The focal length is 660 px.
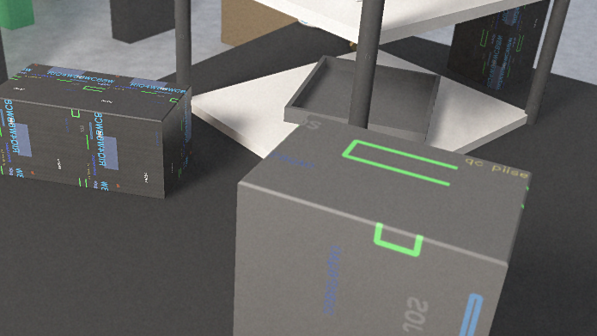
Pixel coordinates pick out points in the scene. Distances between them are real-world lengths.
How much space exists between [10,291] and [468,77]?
1.763ft

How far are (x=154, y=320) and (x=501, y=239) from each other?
9.68 inches

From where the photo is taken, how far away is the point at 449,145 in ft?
1.910

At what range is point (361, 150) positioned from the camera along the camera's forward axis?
0.246m

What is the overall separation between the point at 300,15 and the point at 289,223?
0.281 meters

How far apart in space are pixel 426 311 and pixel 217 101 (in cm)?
44.3

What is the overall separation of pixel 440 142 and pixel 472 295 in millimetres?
396

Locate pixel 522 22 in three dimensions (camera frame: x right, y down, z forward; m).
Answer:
(0.241, -0.156, 0.695)

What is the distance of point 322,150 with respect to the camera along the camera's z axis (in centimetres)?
24.4

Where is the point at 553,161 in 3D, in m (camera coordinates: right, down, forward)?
(0.232, -0.005, 0.590)

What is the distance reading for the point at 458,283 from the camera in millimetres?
203

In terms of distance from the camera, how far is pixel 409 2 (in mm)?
497

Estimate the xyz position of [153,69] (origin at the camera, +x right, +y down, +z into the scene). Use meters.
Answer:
(-0.574, -0.391, 2.604)

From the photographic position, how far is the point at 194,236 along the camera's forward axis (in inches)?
18.08

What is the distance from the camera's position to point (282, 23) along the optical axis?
105.93 inches

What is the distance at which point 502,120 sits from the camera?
635 millimetres

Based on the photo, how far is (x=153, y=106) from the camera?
47.9cm

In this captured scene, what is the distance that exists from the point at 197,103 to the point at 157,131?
0.516 ft
